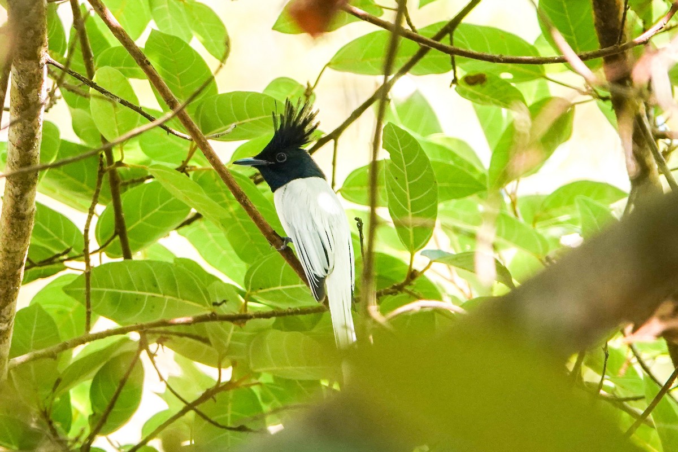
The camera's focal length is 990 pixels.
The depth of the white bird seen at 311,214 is 83.3 cm.
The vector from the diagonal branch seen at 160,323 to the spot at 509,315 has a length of 35.9 cm.
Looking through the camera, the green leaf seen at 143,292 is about 69.4 cm away.
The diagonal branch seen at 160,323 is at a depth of 67.0 cm.
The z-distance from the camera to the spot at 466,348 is 36.1 cm.
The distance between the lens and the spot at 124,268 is 68.6 cm.
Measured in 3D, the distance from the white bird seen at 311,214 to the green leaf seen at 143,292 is 18.8 cm.
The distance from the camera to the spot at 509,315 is 36.4 cm.
